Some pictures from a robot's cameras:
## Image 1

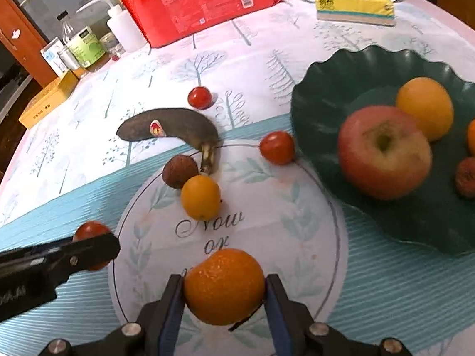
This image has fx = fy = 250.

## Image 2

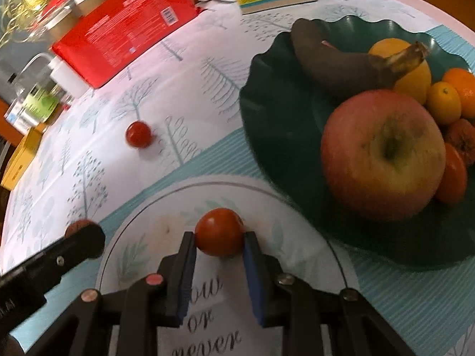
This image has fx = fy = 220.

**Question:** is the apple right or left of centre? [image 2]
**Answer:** right

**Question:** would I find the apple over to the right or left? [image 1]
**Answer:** right

